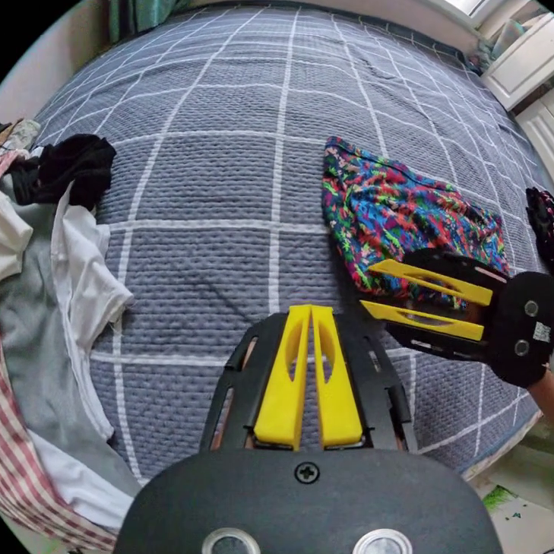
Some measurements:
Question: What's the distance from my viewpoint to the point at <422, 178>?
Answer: roughly 0.289 metres

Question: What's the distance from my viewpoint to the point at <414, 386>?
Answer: roughly 0.204 metres

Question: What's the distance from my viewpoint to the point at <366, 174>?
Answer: roughly 0.261 metres

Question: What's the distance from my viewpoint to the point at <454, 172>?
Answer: roughly 0.312 metres

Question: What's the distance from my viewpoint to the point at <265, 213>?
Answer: roughly 0.242 metres

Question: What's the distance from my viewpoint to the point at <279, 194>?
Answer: roughly 0.251 metres

